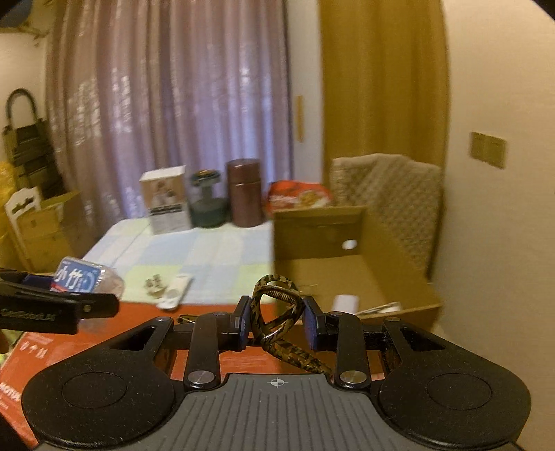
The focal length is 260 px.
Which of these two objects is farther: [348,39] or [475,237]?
[475,237]

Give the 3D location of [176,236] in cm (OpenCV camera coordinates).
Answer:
(-30.4, -1.2, 74.6)

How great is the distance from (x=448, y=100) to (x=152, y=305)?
113.3 cm

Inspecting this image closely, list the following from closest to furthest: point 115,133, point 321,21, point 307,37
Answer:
point 321,21
point 307,37
point 115,133

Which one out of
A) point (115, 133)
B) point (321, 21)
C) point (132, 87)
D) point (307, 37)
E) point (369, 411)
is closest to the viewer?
point (369, 411)

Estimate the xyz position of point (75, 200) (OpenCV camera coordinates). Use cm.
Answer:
(-108.9, -22.0, 108.3)

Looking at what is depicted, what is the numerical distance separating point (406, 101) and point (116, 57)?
5.659ft

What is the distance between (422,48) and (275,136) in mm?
1068

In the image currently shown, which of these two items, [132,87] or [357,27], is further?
[132,87]

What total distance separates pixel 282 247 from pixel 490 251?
2.206ft

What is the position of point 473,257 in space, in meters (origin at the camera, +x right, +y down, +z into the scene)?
(0.682, 0.058, 0.711)

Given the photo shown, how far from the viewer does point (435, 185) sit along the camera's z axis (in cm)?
78.7

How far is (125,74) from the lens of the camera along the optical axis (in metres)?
1.223

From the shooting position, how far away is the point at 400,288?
398mm

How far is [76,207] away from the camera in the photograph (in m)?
1.106

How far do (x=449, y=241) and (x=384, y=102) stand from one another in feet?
1.884

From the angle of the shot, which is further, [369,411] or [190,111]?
[190,111]

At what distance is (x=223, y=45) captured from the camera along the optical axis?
1233mm

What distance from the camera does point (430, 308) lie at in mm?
267

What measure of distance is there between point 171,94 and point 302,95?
2.865 ft

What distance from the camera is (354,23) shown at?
0.586 metres

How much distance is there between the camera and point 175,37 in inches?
45.12

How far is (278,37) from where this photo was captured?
1.216 meters
